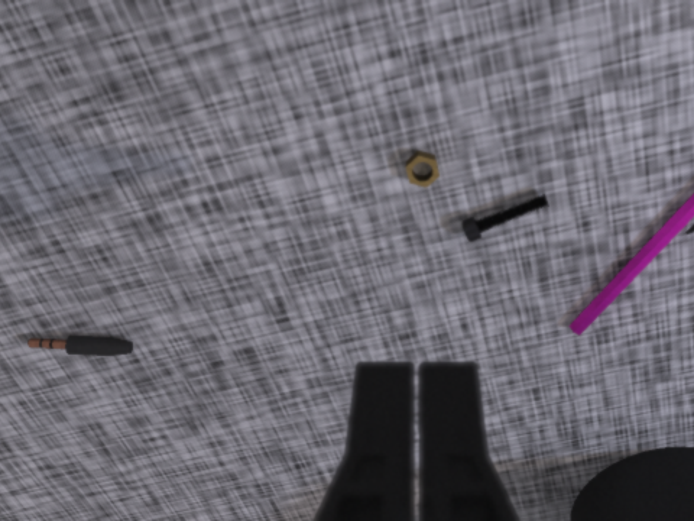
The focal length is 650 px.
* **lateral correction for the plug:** left
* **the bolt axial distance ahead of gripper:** 103 mm
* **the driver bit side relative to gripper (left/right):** right
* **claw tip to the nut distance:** 105 mm
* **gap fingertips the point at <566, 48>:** 121 mm
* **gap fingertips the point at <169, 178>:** 132 mm
